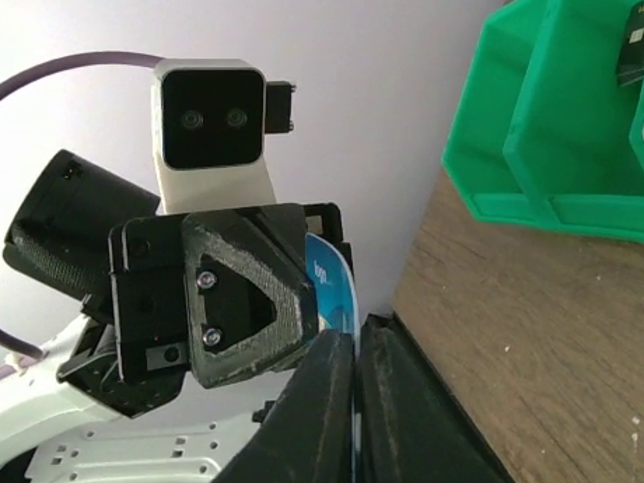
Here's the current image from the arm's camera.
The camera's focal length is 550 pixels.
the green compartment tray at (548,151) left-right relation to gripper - right
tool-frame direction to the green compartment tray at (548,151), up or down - down
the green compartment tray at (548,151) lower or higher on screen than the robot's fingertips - higher
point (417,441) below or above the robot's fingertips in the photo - below
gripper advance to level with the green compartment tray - 26 cm
